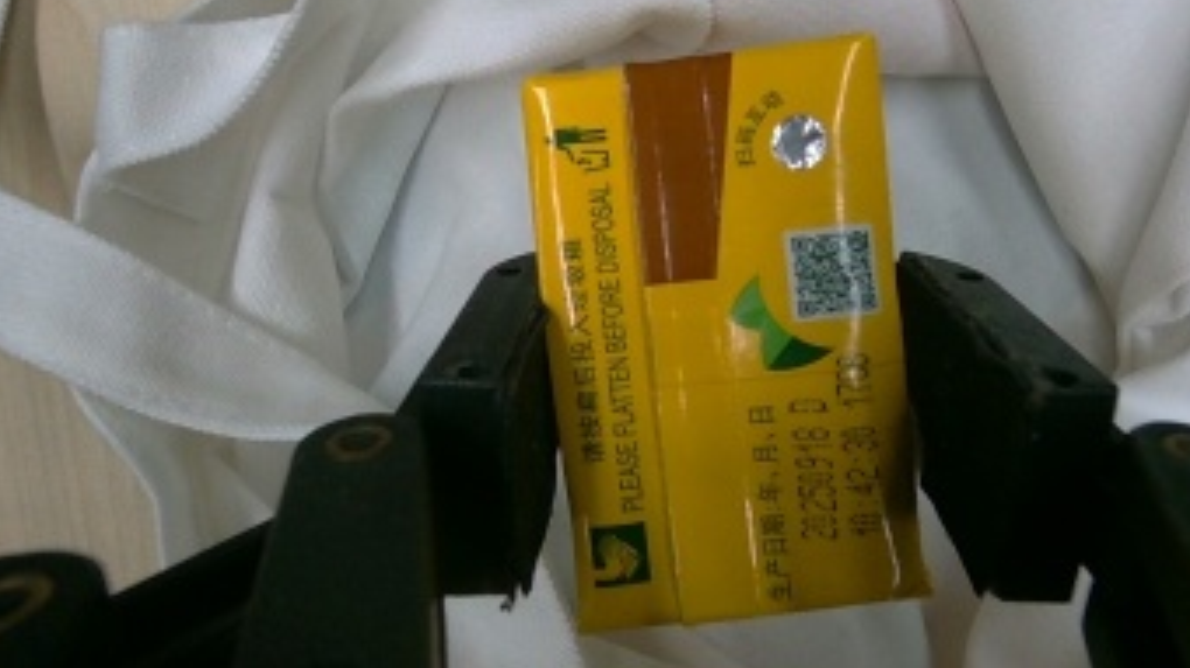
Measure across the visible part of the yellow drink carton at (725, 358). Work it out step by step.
Actual size ≈ 5.5 cm
Edges: (697, 58), (750, 615)
Size in pixels = √((750 − 697)² + (615 − 58)²) = 560 px
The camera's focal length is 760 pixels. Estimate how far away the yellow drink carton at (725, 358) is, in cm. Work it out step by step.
Depth = focal length × actual size / size in pixels = 760 × 5.5 / 560 = 7.5 cm
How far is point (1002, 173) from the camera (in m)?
0.201
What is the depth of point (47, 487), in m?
0.177
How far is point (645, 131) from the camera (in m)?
0.073
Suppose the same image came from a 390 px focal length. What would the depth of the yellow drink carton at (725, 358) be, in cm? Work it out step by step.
Depth = focal length × actual size / size in pixels = 390 × 5.5 / 560 = 3.8 cm
